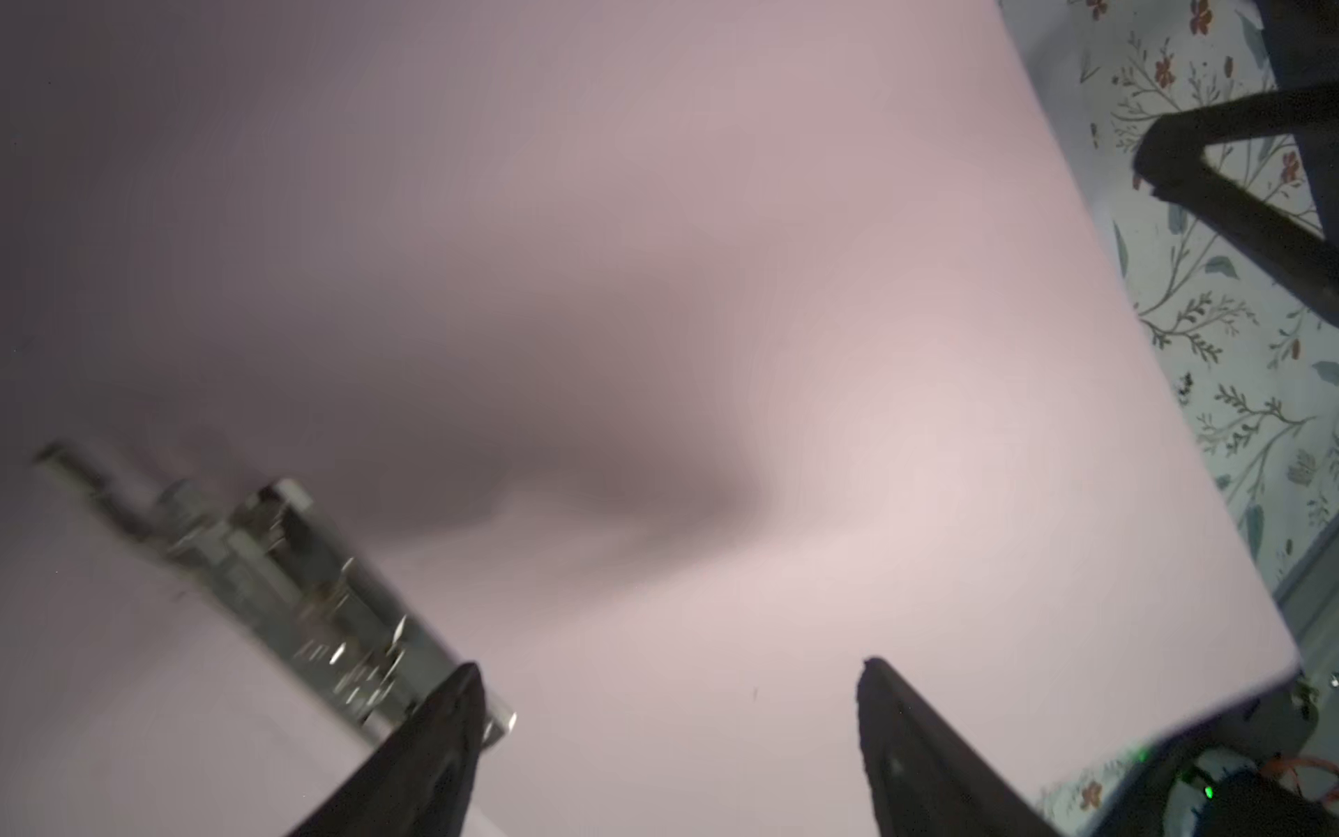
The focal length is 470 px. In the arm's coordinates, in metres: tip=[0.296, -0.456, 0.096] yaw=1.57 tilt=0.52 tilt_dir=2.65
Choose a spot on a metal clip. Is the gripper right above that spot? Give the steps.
Metal clip: pixel (291, 578)
Spot straight below the gripper: (610, 571)
Offset right in the picture ≈ -0.095 m
Offset up in the picture ≈ 0.006 m
Picture right, in the arm's axes = (cos(yaw), sin(yaw)) = (cos(1.57), sin(1.57)) = (0.001, 1.000)
Picture up, in the arm's axes = (-sin(yaw), cos(yaw)) = (-1.000, 0.001)
Move = offset right × picture right + offset up × picture up = -0.095 × (0.001, 1.000) + 0.006 × (-1.000, 0.001) = (-0.006, -0.095) m
Goal = tip + move = (0.296, -0.456) + (-0.006, -0.095) = (0.290, -0.551) m
Length of the move = √((-0.006)² + (-0.095)²) = 0.095 m
Lined up (within 0.02 m)? 0.095 ≥ 0.02, so no
